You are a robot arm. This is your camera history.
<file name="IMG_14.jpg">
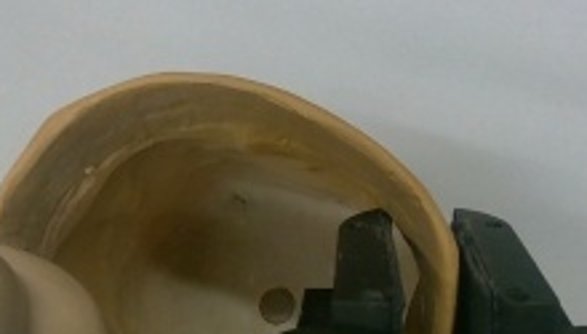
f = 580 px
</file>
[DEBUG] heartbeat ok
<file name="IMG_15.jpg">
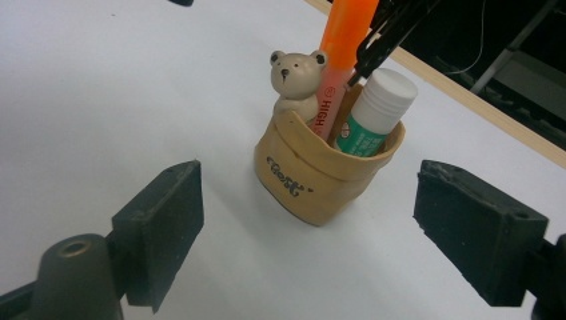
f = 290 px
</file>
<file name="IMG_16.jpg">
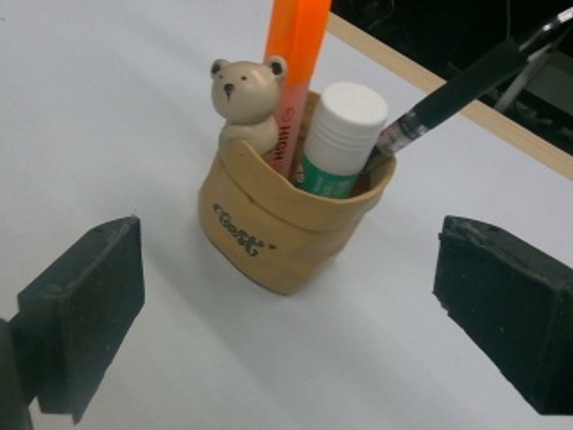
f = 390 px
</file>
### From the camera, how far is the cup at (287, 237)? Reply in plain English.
Roughly 16.8 cm.

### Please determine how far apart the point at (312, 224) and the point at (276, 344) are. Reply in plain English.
I get 6.6 cm.

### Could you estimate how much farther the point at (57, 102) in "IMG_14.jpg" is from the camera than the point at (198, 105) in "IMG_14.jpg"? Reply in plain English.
The point at (57, 102) in "IMG_14.jpg" sits 12.4 cm further back.

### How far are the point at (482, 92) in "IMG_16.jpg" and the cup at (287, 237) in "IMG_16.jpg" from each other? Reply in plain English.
Somewhere around 9.2 cm.

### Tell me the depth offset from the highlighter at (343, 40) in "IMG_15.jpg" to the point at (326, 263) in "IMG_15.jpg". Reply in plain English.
Roughly 2.8 cm.

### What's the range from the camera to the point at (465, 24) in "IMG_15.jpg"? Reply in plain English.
Its depth is about 147.3 cm.

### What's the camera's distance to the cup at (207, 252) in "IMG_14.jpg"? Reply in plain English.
13.6 cm.

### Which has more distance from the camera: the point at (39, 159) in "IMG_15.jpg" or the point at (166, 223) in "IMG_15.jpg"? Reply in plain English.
The point at (39, 159) in "IMG_15.jpg" is more distant.

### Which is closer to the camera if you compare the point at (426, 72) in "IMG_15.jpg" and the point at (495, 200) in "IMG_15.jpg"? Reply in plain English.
Looks like the point at (495, 200) in "IMG_15.jpg".

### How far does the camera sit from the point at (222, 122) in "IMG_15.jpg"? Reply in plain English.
Approximately 25.3 cm.

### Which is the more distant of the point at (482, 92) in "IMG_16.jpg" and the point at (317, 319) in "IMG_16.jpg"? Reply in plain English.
It would be the point at (317, 319) in "IMG_16.jpg".

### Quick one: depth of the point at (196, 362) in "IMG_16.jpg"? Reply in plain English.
Roughly 17.1 cm from the viewpoint.

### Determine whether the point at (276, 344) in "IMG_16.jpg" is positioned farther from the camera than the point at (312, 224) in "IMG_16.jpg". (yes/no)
Yes.

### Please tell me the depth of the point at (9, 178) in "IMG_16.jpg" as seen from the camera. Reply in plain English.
The point at (9, 178) in "IMG_16.jpg" sits about 20.7 cm away.

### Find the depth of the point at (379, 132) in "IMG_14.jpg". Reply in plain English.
Roughly 17.6 cm.

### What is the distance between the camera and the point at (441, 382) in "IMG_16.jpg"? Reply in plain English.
Maybe 19.8 cm.

